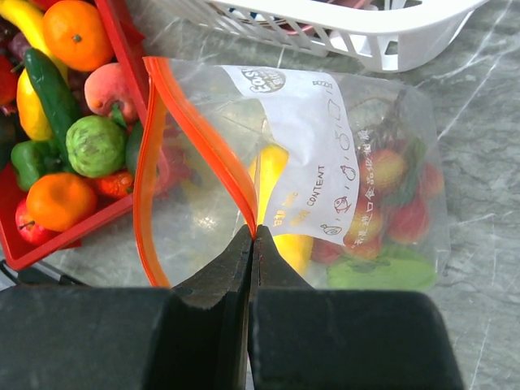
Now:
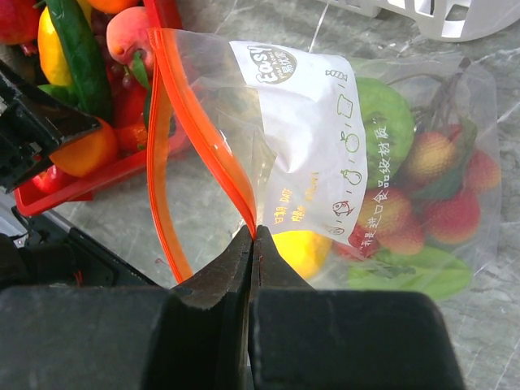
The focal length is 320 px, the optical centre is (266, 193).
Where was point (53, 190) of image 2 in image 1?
[42, 241]
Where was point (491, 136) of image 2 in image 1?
[433, 149]
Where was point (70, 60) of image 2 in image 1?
[50, 116]
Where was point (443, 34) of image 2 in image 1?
[383, 67]
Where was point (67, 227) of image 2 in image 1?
[58, 276]
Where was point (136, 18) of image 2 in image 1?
[111, 74]
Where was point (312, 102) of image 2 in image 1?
moved
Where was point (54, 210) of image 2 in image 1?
[43, 260]
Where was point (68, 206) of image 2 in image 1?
[57, 255]
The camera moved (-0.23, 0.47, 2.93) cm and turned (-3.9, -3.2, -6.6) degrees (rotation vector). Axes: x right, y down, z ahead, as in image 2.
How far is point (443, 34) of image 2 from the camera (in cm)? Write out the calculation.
In image 1: (383, 67)
Lens distortion: small
Corrected for the turn = (383, 67) rotated by (3.9, 3.2, 6.6) degrees = (423, 54)
Shift in x = 423 - 443 = -20 px
Pixels from centre = 423 - 266 = 157 px
Depth = (focal length × move right - pixels from centre × move ahead) / shift = (320 × (-0.23) - 157 × 2.93) / (-20) = (-73.6 - 460.01) / (-20) = -533.61 / (-20) = 26.7 cm
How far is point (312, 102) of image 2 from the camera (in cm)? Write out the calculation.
In image 1: it moved, so can't triangulate
Depth by eye ≈ 16.8 cm
